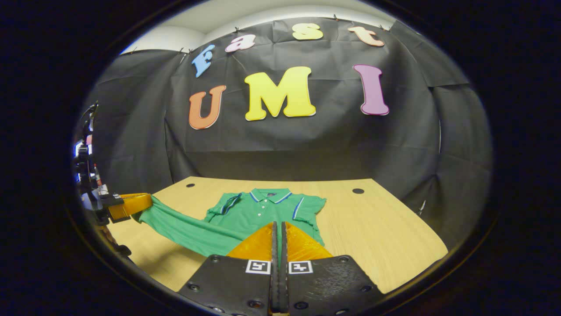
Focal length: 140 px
**which is nearer, point (218, 160) or point (293, 120)**
point (293, 120)

**How far does the camera sit from point (199, 199), in metres? No need to be exact.**
0.53

**Would you say point (389, 127) lies more than 0.3 meters from where the camera is? (yes/no)**
Yes

**Point (284, 96) is how far from the camera, in metres? No need to be exact.**
0.62

**If you stretched a string from point (284, 96) straight to point (218, 160), how long would it be, in metres? No need to be exact.**
0.54

